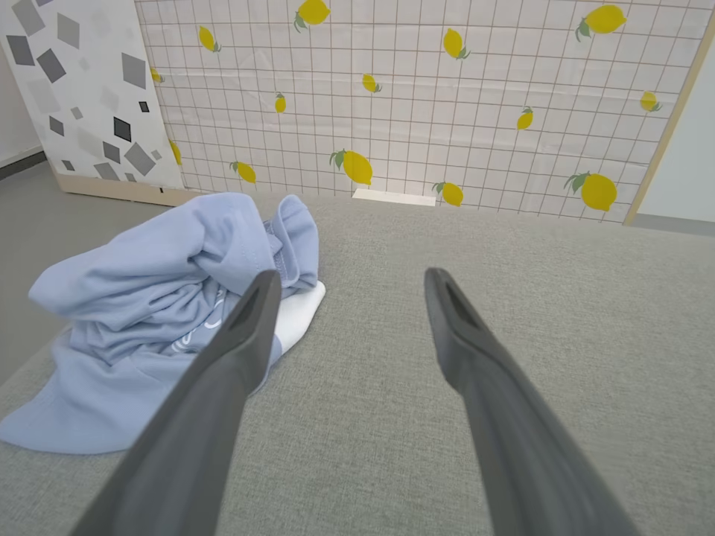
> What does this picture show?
A crumpled light blue garment lies on a grey surface beyond two gripper fingers, with a lemon-patterned panel behind it.
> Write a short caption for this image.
Crumpled blue garment near a gripper
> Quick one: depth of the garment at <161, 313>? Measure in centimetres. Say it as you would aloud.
Twenty-two centimetres.
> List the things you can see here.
A light blue garment, two dark gripper fingers, a grey surface, a panel with lemons on a grid, and a white panel with grey and black squares.
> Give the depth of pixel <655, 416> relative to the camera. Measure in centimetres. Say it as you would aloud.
Twenty-three centimetres.
